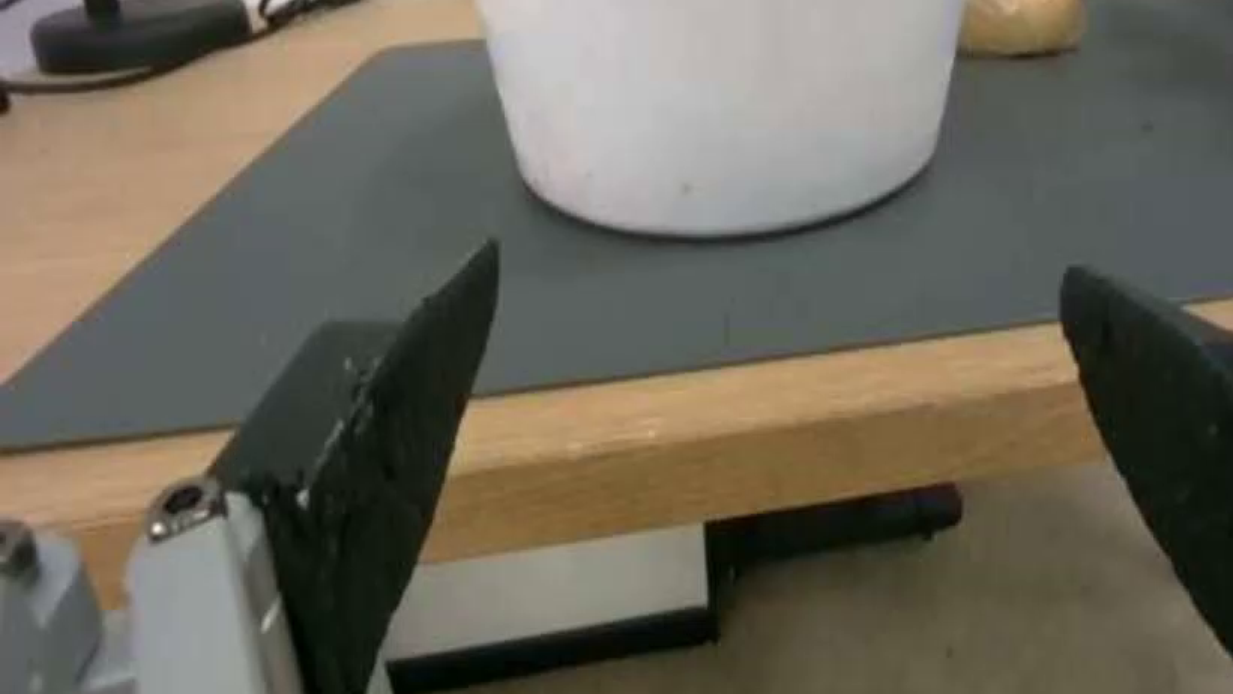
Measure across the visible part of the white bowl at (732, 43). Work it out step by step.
Real size: about 18.4 cm
Opposite edges: (490, 62), (959, 26)
Size in the image = sqrt((959 - 490)^2 + (62 - 26)^2) = 470 px
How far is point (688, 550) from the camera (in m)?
1.079
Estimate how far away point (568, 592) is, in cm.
107.8
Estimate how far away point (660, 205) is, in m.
0.271
